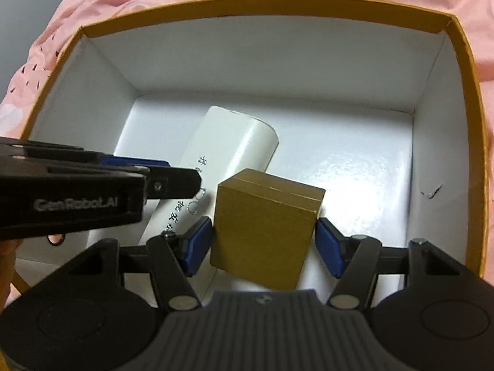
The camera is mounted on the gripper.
Input: Determine the physical width of the gold cube box at (266, 227). [mm]
Output: 52
Input: Between the gold cube box at (266, 227) and the white box at (229, 161), which is nearer the lens?
Output: gold cube box
Input: how far is it the gold cube box at (266, 227) to the white box at (229, 161)
[mm]
Output: 78
